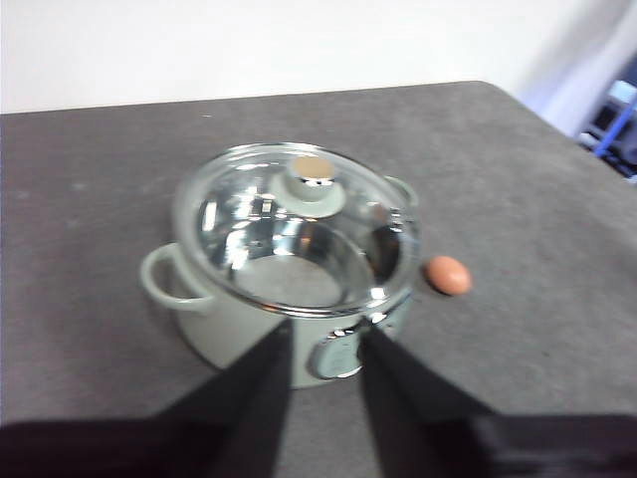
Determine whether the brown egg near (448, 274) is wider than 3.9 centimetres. yes
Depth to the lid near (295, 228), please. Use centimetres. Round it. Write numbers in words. fifty-four centimetres
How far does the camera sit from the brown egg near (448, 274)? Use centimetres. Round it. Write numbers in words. fifty-seven centimetres
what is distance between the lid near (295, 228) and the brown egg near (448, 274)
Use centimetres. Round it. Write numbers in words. twenty centimetres
